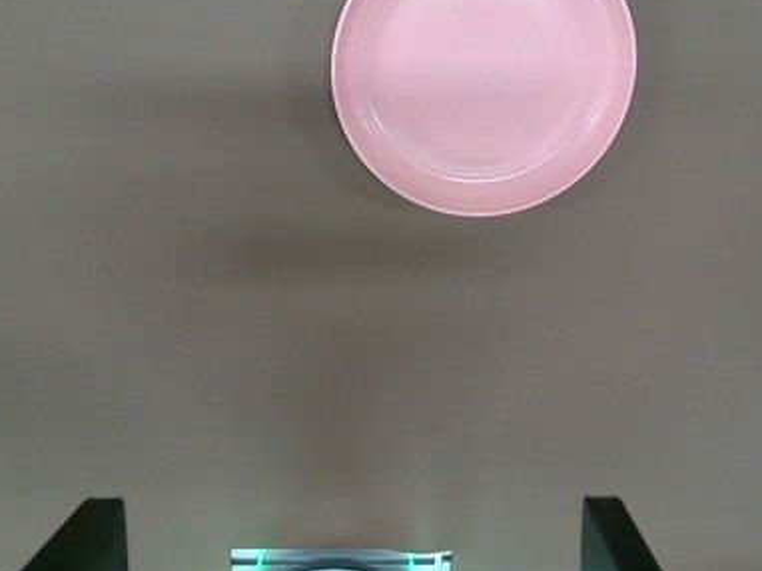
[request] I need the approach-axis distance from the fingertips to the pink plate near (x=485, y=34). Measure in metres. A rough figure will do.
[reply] 0.36 m more.
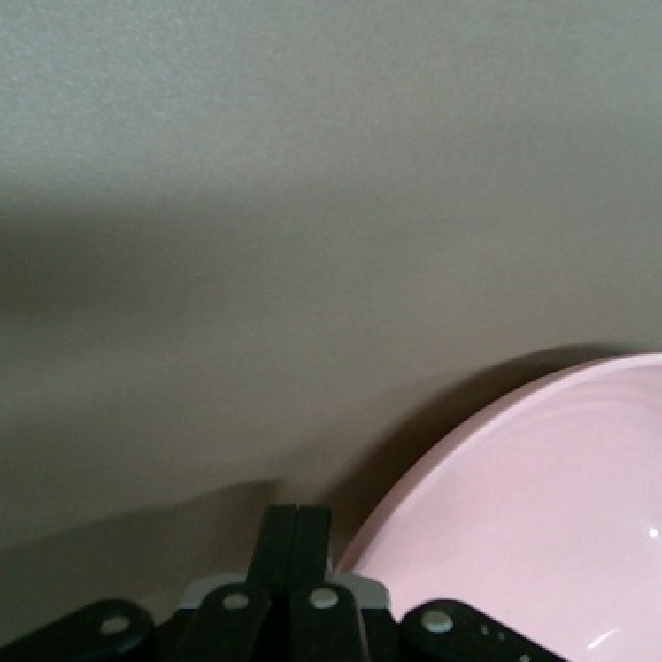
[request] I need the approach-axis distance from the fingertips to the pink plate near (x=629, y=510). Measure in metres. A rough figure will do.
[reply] 0.06 m more.
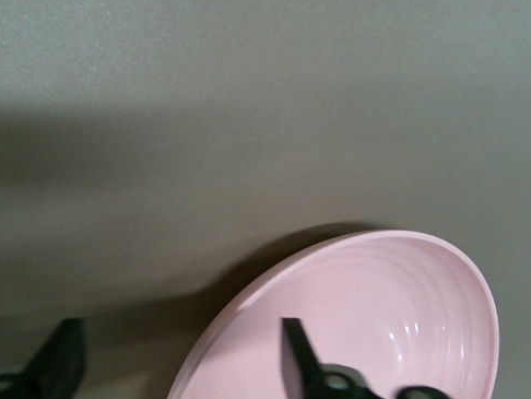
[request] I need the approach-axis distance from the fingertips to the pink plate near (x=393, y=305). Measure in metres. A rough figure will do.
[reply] 0.06 m more.
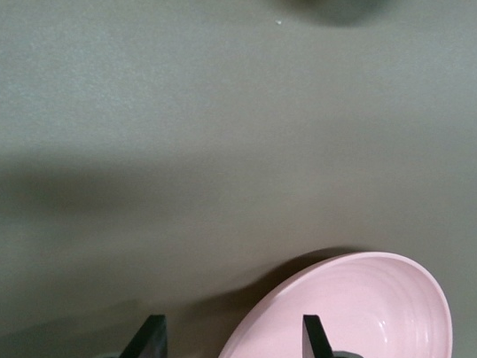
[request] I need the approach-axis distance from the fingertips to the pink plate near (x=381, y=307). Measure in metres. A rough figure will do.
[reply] 0.08 m more.
